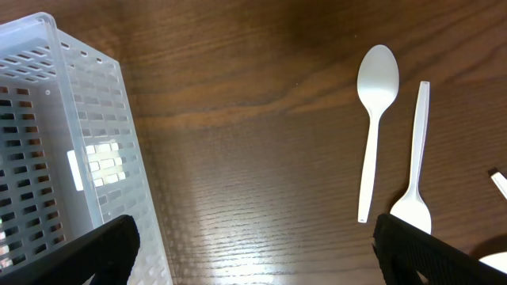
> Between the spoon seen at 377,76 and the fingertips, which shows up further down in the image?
the fingertips
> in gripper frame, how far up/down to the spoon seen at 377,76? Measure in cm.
up: 2.8 cm
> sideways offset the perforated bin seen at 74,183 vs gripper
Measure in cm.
left: 19.6 cm
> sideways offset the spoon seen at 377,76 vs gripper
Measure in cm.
right: 11.6 cm
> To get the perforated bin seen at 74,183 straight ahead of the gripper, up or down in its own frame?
down
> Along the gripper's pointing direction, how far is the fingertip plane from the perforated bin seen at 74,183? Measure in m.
0.164 m
